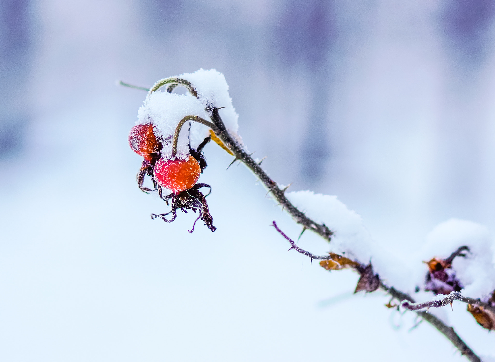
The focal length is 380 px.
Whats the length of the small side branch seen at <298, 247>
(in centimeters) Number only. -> 1.9
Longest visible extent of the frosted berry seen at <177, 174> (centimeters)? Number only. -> 1.4
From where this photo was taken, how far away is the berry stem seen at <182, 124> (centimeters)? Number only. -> 11.0
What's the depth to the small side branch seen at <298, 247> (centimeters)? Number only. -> 11.0
